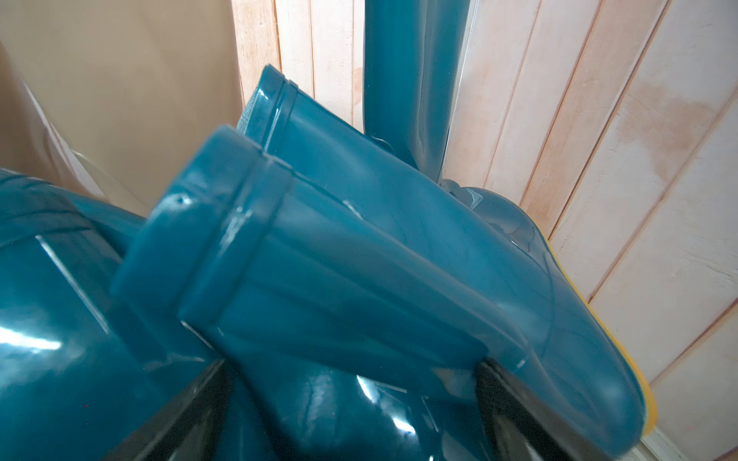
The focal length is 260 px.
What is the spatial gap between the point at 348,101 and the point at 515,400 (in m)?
0.46

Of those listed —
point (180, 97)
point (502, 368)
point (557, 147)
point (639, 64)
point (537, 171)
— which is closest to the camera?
point (502, 368)

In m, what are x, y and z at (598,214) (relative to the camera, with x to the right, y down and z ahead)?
(0.247, -0.012, 0.260)

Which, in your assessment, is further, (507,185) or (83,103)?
(507,185)

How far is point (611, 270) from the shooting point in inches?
9.90

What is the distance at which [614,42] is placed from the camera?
23.8 cm

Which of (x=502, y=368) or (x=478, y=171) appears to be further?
(x=478, y=171)

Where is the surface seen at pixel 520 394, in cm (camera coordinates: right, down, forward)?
(4.7, 4.4, 7.3)

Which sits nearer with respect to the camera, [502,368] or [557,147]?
[502,368]

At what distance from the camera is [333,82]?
0.44m

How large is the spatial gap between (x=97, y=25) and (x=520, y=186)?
0.43 m

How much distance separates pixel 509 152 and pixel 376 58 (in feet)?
0.90

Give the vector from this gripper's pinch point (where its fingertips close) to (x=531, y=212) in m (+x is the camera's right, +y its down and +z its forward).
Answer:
(0.231, -0.069, 0.241)

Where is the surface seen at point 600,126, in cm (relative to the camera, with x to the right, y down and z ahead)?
(24.2, -9.3, 25.3)

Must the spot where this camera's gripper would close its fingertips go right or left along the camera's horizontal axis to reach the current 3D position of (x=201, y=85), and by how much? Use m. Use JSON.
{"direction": "left", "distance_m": 0.119}

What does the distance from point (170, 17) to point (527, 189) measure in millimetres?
399

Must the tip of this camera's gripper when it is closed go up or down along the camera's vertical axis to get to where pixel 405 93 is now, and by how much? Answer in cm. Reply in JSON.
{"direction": "up", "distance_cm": 14.6}

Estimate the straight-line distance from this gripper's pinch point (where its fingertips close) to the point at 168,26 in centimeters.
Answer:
23.0

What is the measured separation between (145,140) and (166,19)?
0.08m

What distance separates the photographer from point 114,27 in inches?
6.01

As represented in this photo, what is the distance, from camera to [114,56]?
156 millimetres

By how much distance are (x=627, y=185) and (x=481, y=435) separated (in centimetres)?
27.0

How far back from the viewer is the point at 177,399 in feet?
0.24

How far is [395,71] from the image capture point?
0.19m

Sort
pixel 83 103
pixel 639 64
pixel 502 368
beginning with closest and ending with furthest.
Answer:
pixel 502 368, pixel 83 103, pixel 639 64

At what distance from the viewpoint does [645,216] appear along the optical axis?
0.735ft

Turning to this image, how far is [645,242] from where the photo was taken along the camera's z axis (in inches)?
8.86
